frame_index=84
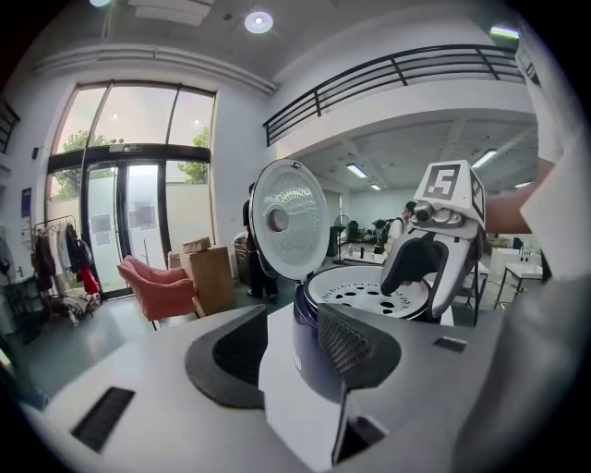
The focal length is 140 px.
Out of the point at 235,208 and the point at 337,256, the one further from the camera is the point at 337,256.
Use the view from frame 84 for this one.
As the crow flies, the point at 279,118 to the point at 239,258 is 3.29 m.
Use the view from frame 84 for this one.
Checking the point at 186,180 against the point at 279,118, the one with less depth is the point at 186,180.
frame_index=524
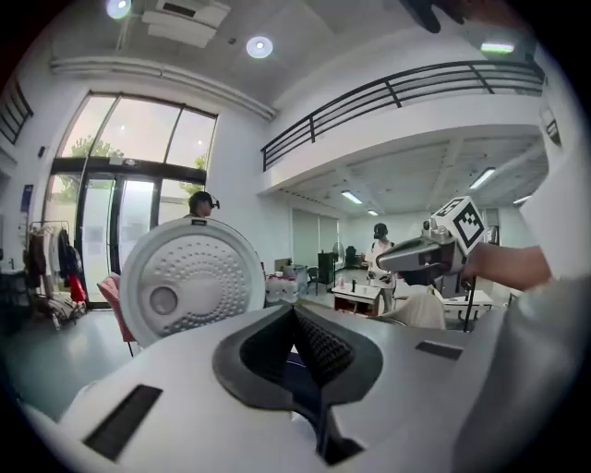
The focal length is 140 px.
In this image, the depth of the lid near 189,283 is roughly 0.20 m.
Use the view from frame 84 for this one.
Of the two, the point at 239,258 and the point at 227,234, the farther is the point at 227,234.
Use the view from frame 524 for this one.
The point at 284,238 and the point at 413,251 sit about 3.77 m from each other.
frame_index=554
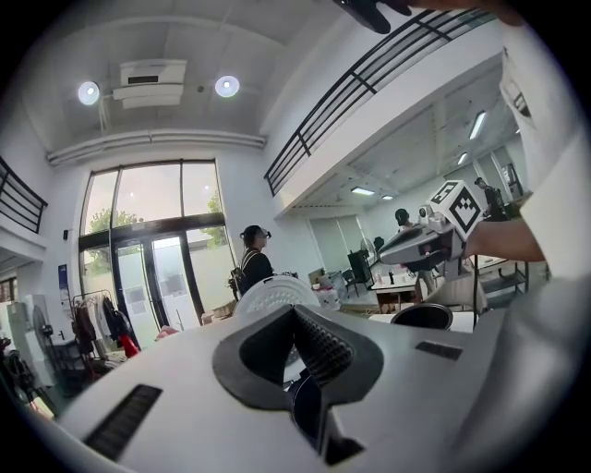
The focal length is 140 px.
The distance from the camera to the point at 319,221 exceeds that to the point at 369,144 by 2.91 m.
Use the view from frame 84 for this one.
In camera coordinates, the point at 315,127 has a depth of 2.00 m.
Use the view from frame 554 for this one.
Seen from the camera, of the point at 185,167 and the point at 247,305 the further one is the point at 185,167.
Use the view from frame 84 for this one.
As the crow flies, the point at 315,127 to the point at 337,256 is 3.96 m.
